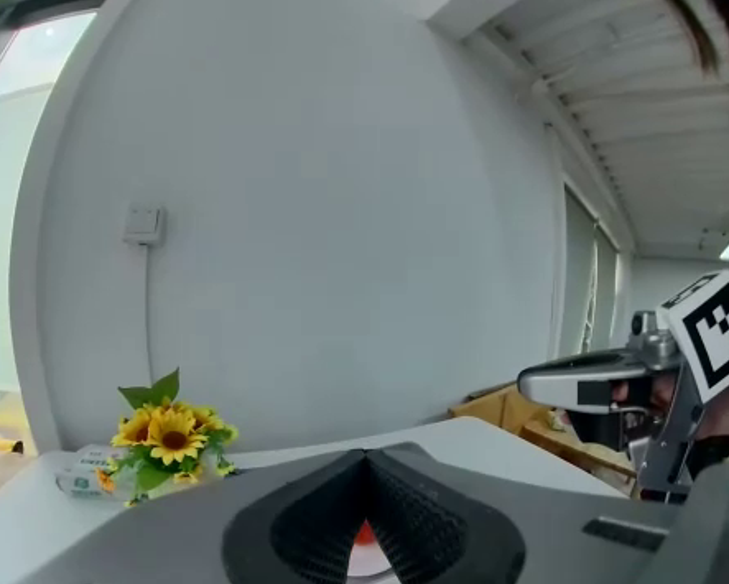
The distance between the camera and point (292, 441) comes out to 58.1 centimetres.
The distance from the camera to point (451, 484) is 6.5 centimetres.
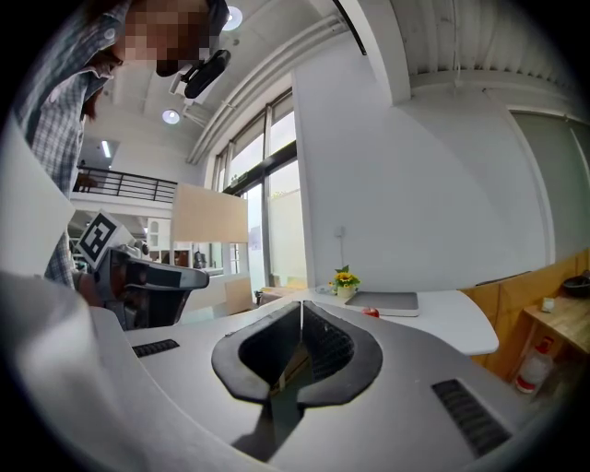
The distance between the camera and point (237, 116) comes out to 277.5 centimetres.
The distance from the camera to point (289, 113) is 216.4 centimetres.
